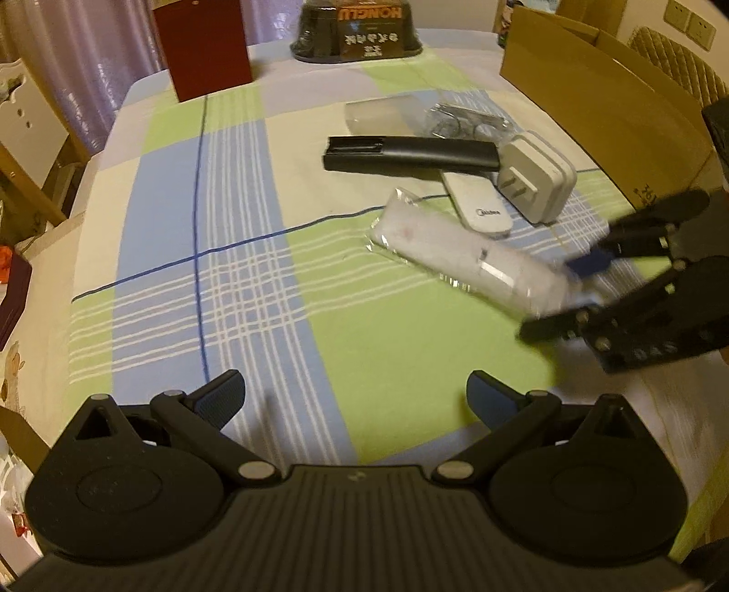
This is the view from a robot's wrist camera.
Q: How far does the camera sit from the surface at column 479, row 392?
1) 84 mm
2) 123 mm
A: 2
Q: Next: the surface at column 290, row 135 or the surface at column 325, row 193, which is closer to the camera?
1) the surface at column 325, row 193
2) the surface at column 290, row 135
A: 1
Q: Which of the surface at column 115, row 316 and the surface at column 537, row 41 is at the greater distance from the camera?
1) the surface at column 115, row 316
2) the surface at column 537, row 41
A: 2
